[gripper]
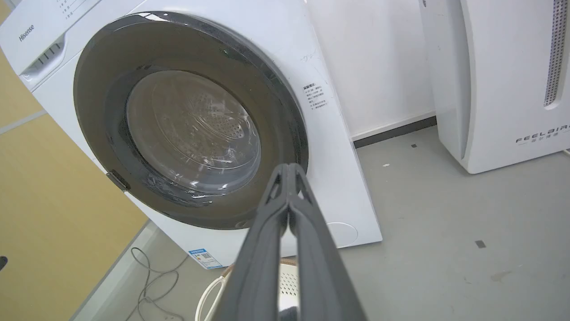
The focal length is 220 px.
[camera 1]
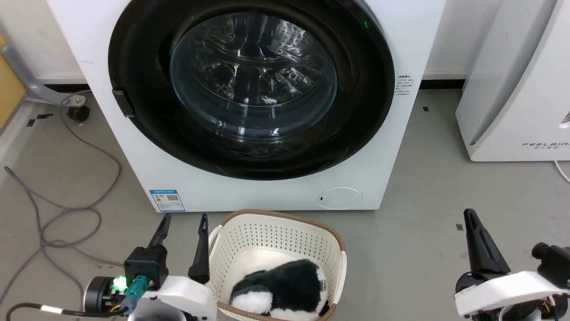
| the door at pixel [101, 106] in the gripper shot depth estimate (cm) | 43.3 |
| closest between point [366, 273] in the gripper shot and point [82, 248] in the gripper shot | point [366, 273] in the gripper shot |
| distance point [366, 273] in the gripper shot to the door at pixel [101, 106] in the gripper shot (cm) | 73.2 |
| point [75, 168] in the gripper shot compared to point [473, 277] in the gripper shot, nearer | point [473, 277] in the gripper shot |
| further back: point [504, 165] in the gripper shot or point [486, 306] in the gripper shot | point [504, 165] in the gripper shot |
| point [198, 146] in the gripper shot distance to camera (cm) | 53.9 |
